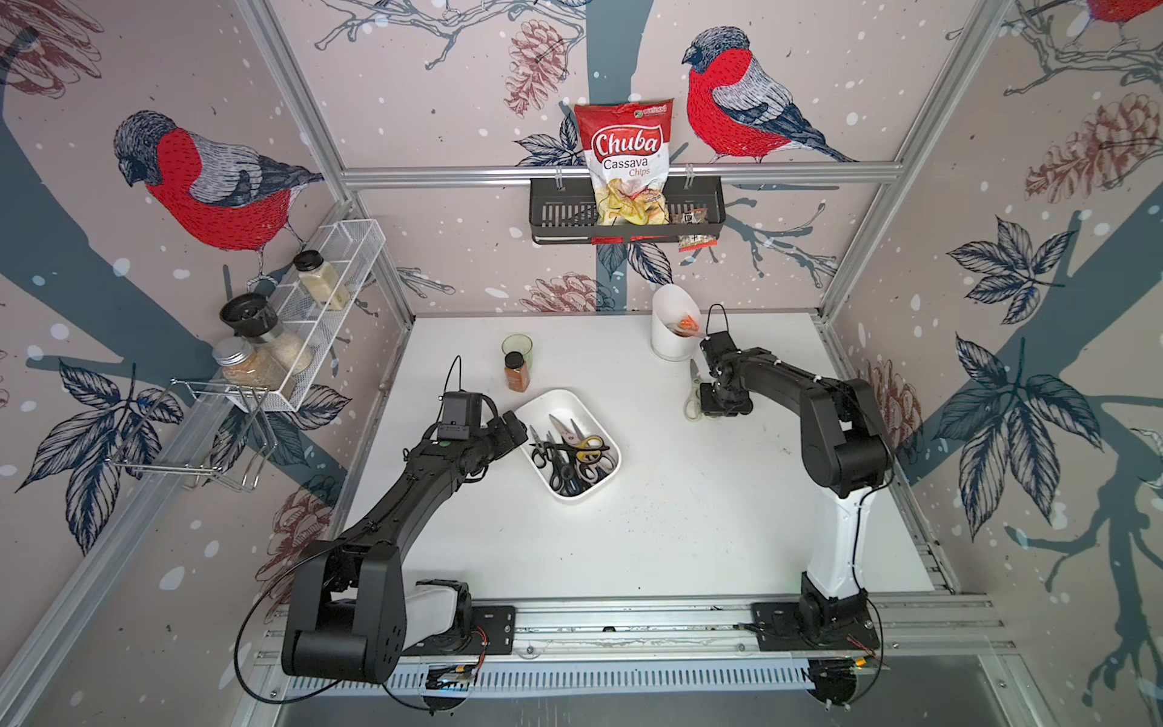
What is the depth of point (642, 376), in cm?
109.8
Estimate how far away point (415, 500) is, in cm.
52.6
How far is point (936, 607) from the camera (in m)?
0.781
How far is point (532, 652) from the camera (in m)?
0.730
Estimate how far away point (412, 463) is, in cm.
59.6
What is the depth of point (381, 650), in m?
0.411
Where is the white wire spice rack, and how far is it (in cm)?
(311, 311), 80.6 cm
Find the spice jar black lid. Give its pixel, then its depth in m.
(319, 277), 0.744 m
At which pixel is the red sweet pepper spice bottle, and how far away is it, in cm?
(517, 371), 101.4 cm
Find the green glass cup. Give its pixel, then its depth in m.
(513, 343), 1.096 m
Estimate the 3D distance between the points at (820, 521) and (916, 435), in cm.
49.4
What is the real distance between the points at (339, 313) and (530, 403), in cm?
40.9
